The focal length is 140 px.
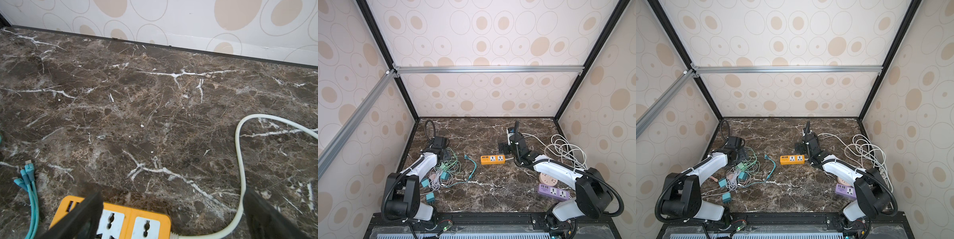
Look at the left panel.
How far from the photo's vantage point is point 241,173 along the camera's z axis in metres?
0.23

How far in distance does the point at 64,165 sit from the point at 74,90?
170mm

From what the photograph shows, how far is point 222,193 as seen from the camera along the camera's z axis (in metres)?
0.23

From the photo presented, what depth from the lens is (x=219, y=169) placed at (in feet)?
0.80

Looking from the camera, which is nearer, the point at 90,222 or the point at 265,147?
the point at 90,222

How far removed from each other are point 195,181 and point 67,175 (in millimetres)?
222

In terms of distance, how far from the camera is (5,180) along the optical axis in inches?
10.92

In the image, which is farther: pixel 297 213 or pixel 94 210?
pixel 297 213

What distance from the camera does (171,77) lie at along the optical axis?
357mm

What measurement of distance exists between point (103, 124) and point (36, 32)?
43.0 centimetres

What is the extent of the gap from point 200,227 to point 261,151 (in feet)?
0.54

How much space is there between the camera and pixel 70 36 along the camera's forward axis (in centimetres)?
47.2

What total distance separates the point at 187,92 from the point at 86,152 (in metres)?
0.24

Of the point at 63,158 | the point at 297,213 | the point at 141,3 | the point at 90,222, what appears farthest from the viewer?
the point at 141,3

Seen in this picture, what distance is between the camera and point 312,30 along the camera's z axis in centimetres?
30.4

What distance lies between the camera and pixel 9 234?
0.782 feet

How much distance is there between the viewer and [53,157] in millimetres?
288

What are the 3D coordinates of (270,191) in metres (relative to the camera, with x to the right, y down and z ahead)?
(0.183, 0.110, 0.220)

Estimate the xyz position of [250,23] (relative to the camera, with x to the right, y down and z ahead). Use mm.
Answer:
(234, -229, 337)

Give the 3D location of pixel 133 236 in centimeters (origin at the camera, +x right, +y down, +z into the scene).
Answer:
(-3.1, 14.0, 19.4)

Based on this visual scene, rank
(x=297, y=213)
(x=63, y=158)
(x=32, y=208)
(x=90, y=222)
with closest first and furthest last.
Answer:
(x=90, y=222)
(x=297, y=213)
(x=32, y=208)
(x=63, y=158)

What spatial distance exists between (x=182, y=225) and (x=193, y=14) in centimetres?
43.7

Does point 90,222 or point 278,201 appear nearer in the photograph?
point 90,222
